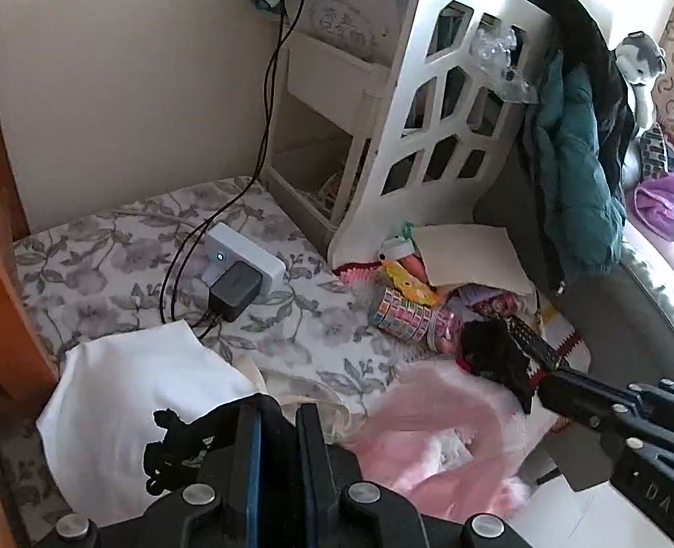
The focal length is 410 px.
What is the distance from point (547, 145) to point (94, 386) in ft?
2.210

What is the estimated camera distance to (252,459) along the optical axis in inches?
3.41

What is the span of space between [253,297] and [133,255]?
18.9 cm

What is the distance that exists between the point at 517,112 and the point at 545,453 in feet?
2.708

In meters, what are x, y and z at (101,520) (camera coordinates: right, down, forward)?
(-0.180, 0.193, 0.234)

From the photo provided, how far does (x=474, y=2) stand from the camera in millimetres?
424

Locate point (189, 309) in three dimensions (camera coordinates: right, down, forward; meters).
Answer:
(-0.189, 0.044, 0.494)

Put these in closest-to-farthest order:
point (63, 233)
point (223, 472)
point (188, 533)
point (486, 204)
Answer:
point (188, 533)
point (223, 472)
point (63, 233)
point (486, 204)

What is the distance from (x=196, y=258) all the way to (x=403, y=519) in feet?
1.760

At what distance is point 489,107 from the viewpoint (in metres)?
0.667

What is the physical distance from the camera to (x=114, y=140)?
530 millimetres

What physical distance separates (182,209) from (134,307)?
0.207 m

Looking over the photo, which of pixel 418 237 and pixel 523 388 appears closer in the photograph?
pixel 523 388

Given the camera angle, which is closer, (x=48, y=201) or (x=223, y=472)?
(x=223, y=472)

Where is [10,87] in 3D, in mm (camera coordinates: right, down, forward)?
(-415, -266, 363)

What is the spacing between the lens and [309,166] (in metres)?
0.804

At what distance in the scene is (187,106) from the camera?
1.873 ft

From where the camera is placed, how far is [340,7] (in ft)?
1.464

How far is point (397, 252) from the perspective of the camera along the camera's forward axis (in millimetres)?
634

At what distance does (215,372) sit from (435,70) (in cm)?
44.4

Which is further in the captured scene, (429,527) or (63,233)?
(63,233)

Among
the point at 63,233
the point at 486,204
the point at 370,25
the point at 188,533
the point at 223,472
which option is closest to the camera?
the point at 188,533

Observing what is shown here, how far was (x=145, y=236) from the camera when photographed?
55.6 cm
